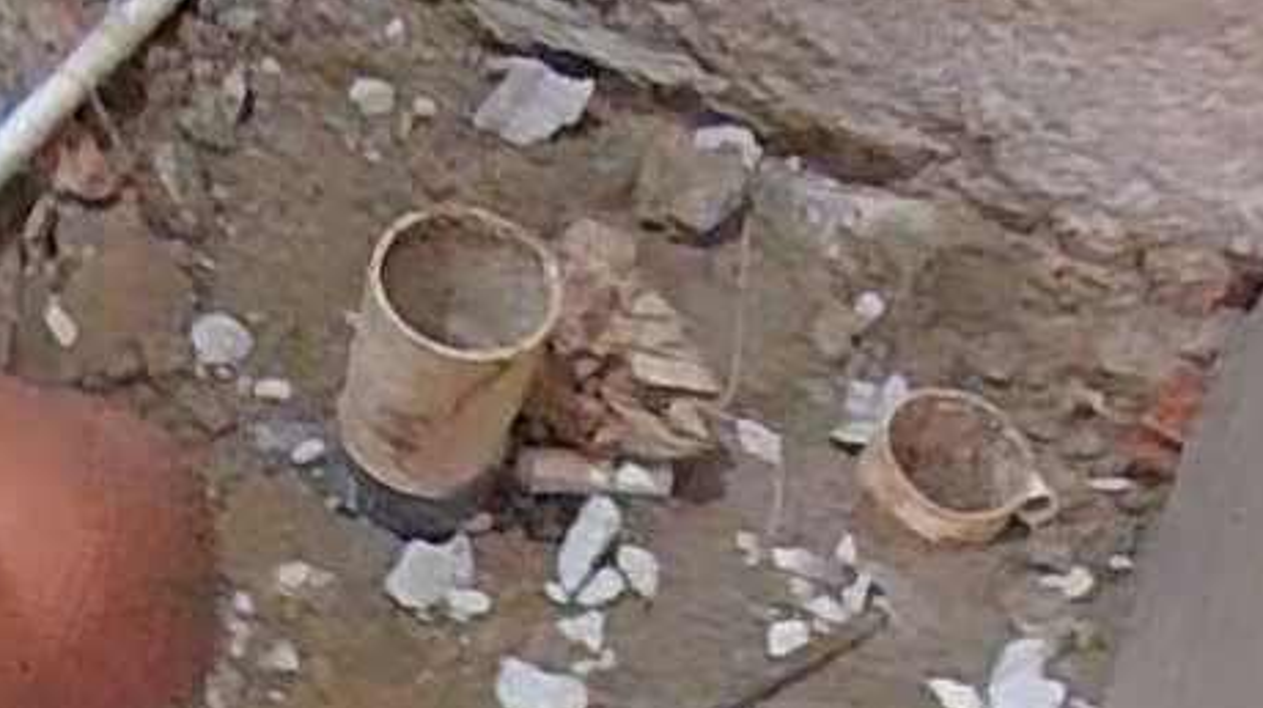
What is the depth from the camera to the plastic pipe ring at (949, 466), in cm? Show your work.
Opposite edges: (858, 484), (1043, 484)
True size across the view ≈ 10.8 cm
Size in pixels = 1043 - 858 = 185 px
Focal length ≈ 1710 px
Distance from the camera = focal length × true size / size in pixels = 1710 × 10.8 / 185 = 99.8 cm
